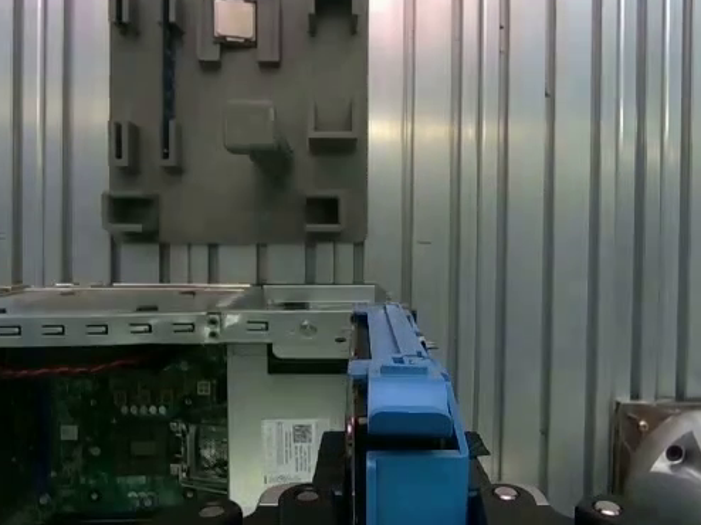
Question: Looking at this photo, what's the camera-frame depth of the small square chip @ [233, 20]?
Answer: 43.9 cm from the camera.

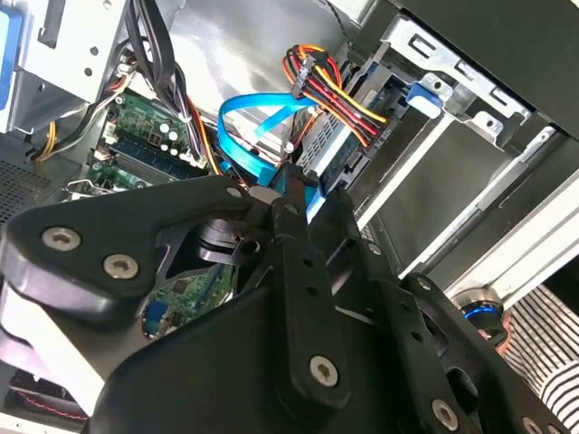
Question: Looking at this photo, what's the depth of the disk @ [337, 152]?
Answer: 20.3 cm from the camera.

